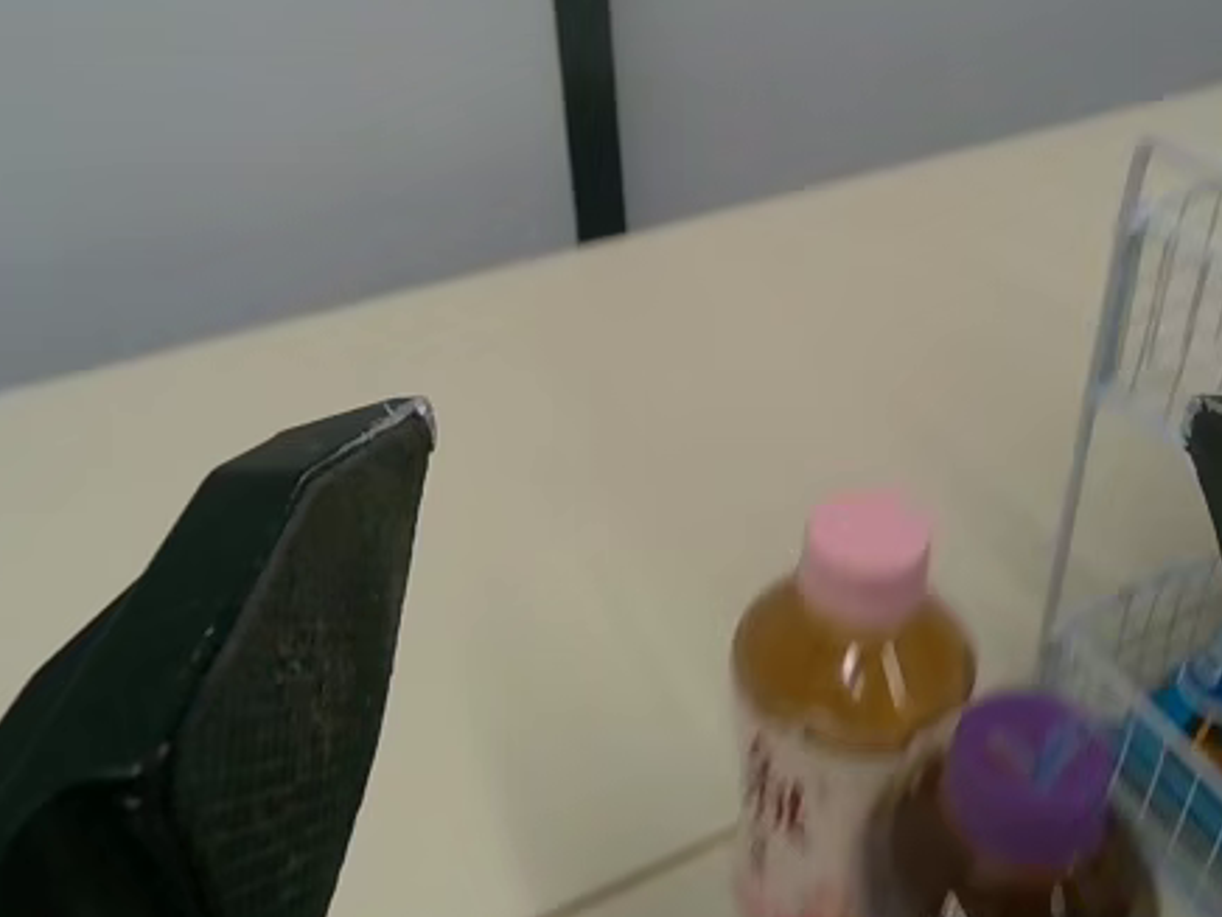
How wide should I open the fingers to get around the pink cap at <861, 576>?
Approximately 2.8 cm.
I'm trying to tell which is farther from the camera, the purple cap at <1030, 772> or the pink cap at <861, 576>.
The pink cap.
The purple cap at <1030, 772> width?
Approximately 3.0 cm.
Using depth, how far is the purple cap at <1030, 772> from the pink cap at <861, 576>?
Approximately 5.8 cm.
